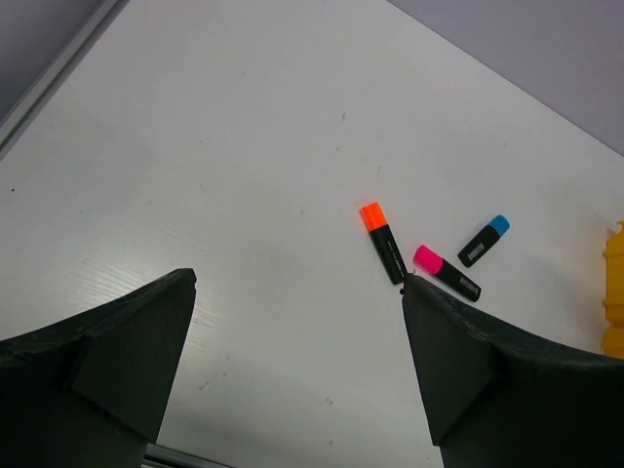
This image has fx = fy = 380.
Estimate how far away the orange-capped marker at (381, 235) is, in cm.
46.8
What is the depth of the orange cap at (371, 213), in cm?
45.9
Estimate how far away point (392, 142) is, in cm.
53.8
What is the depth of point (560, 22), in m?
0.584
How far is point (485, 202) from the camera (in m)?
0.572
